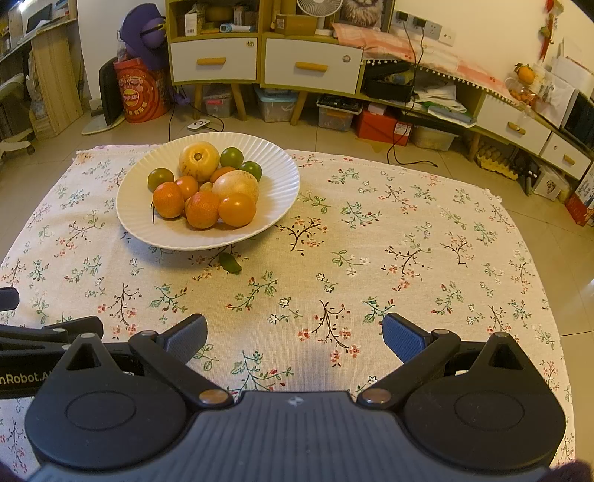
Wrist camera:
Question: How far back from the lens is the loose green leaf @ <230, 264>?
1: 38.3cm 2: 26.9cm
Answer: 2

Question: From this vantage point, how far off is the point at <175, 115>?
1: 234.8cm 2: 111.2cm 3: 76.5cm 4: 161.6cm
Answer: 2

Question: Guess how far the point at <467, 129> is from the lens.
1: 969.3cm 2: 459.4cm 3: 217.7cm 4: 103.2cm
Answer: 4

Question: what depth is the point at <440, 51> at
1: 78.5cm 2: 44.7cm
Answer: 1

